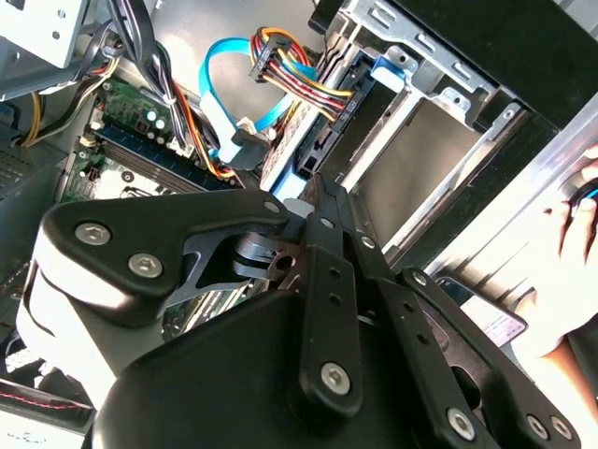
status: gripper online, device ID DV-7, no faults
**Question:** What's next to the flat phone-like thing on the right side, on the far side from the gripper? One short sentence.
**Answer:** A person's hand is next to it.

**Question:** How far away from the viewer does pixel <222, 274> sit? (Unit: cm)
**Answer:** 11.0 centimeters

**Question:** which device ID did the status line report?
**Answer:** Device ID DV-7

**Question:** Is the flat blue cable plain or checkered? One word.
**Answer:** Plain

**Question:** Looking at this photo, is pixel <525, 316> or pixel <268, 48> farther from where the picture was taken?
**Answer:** pixel <525, 316>

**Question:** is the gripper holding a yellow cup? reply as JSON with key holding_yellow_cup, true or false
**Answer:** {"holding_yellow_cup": false}

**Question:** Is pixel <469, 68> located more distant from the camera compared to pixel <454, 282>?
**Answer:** no

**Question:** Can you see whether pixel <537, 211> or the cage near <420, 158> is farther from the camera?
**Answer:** pixel <537, 211>

